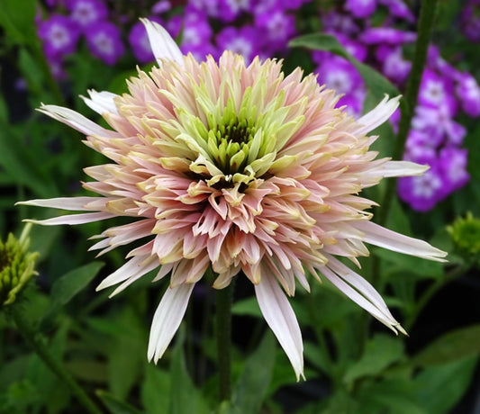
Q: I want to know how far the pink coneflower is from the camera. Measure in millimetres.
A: Roughly 194 millimeters.
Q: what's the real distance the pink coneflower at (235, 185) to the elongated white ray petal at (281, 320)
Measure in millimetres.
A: Approximately 32 millimeters.
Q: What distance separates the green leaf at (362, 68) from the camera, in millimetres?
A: Depth: 252 millimeters.
